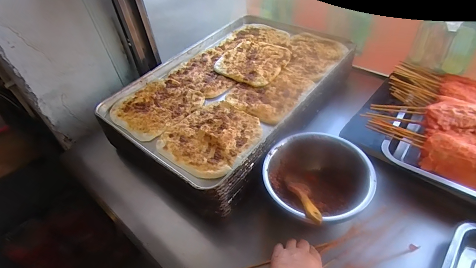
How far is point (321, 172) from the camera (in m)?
0.494
